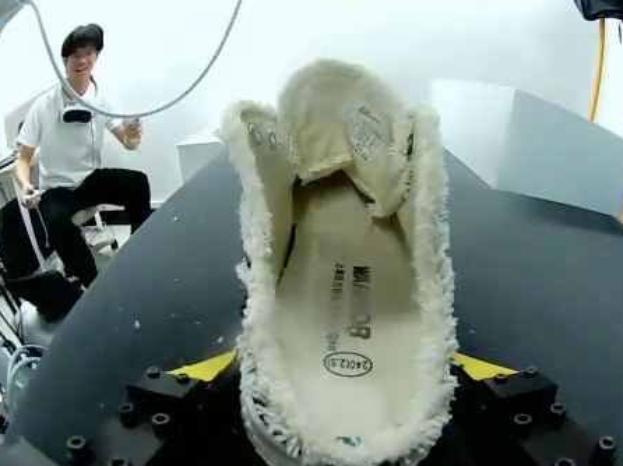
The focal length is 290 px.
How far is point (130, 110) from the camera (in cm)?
129.7
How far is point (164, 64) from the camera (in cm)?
117.7
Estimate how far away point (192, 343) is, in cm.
12.6
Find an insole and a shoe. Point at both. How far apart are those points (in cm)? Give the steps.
Insole: at (349, 311), depth ≈ 12.6 cm
Shoe: at (347, 343), depth ≈ 11.0 cm
Gap in the image plane ≈ 1.0 cm
Depth gap = 12.6 − 11.0 = 1.6 cm
Distance = √(gap in the image plane² + depth gap²) = √(1.0² + 1.6²) = 1.9 cm
